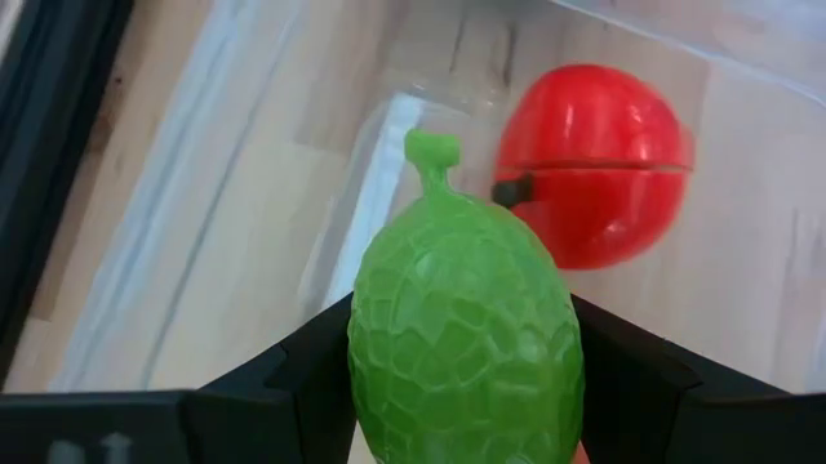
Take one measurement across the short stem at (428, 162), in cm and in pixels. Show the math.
Physical size ~ 1.1 cm
Opposite edges: (412, 162), (457, 162)
Apparent size = 457 - 412 = 45 px
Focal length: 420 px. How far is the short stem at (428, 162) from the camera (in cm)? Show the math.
Depth = focal length * physical size / apparent size = 420 * 1.1 / 45 = 10.3 cm
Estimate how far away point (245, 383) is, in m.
0.062
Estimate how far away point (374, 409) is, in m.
0.072
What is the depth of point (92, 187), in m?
0.154
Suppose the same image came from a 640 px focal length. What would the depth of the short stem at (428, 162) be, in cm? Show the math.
Depth = focal length * physical size / apparent size = 640 * 1.1 / 45 = 15.6 cm
